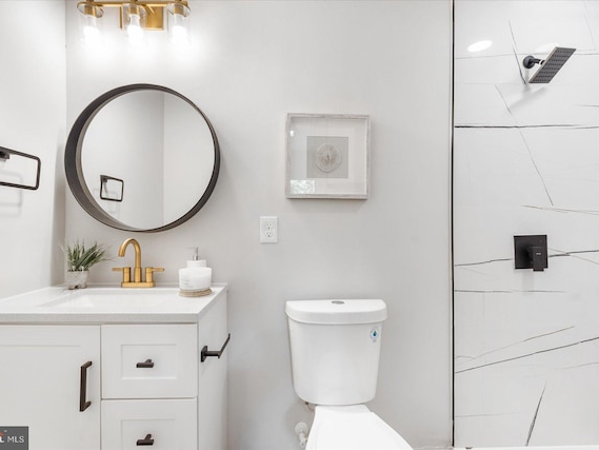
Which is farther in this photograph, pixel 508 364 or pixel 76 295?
pixel 508 364

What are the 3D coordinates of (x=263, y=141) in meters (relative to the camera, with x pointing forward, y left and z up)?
(1.31, 0.15, 0.35)

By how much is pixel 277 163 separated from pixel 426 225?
0.69m

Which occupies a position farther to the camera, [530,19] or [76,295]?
[530,19]

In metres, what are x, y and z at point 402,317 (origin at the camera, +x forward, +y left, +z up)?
(1.34, -0.44, -0.40)

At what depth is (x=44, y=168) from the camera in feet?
3.91

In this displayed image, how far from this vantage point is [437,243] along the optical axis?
1.35 metres

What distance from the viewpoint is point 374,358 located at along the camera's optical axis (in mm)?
1188

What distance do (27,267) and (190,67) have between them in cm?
98

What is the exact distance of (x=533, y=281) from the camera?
1.37m

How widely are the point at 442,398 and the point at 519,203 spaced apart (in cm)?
90

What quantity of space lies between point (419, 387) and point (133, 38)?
6.02 feet

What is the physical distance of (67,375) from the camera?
0.88m

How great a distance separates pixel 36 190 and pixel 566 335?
7.31ft

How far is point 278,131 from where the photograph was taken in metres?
1.31

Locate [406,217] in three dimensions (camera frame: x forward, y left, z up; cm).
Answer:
(134, -46, 3)

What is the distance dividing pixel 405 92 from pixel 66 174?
1.43m

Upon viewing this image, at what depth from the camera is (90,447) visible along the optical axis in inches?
35.0

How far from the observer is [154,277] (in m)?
1.29

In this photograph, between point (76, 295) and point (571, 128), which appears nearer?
point (76, 295)

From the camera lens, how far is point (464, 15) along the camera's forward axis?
4.45 feet
